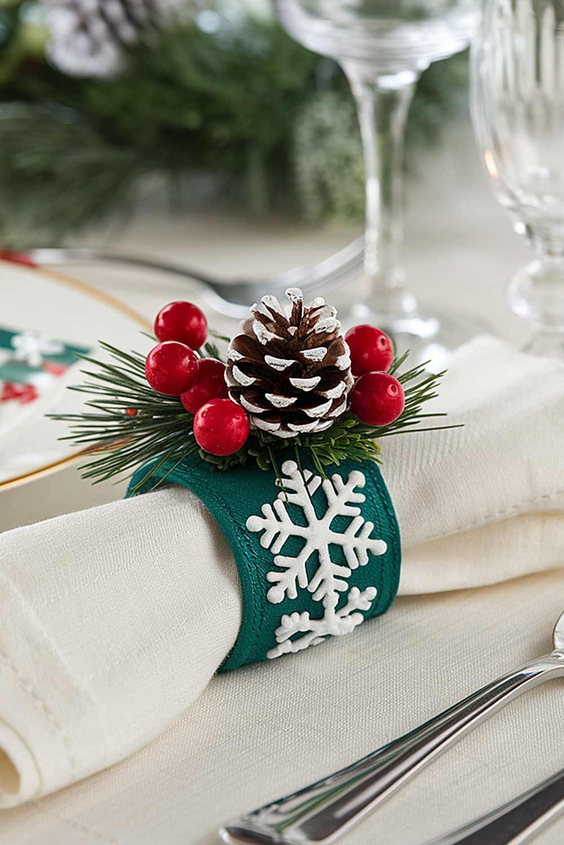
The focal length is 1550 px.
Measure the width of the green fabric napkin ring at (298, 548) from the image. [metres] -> 0.058 m.
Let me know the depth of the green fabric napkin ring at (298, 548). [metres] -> 0.357 m.
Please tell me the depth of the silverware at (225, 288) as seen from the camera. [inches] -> 24.3 in.
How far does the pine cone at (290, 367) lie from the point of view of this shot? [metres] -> 0.354 m.
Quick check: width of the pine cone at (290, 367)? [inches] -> 1.1 in.
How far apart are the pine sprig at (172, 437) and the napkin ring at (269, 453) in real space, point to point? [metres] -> 0.027 m.
